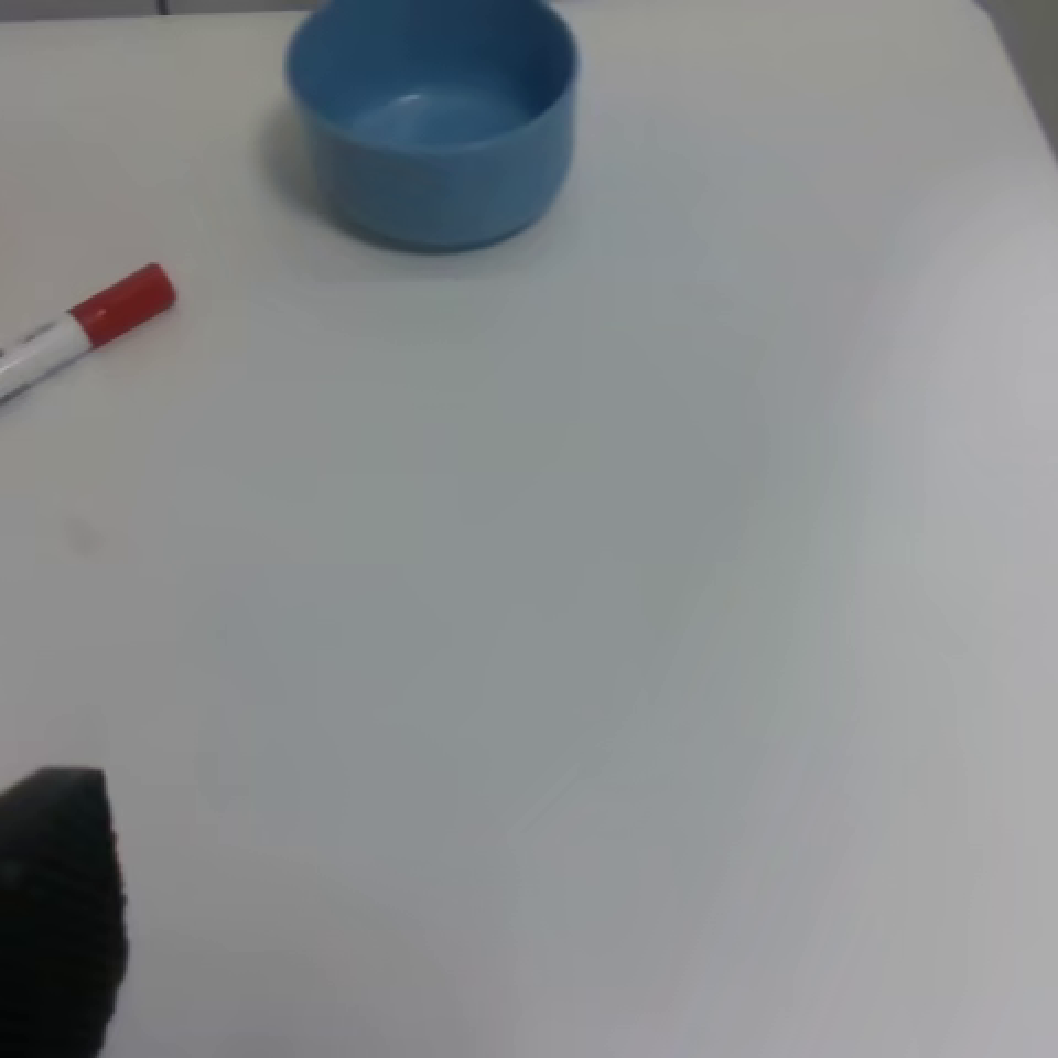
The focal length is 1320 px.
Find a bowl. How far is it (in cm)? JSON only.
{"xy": [430, 109], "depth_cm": 56.7}
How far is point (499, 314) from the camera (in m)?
0.51
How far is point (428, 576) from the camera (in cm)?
43.7
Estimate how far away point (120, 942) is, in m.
0.12
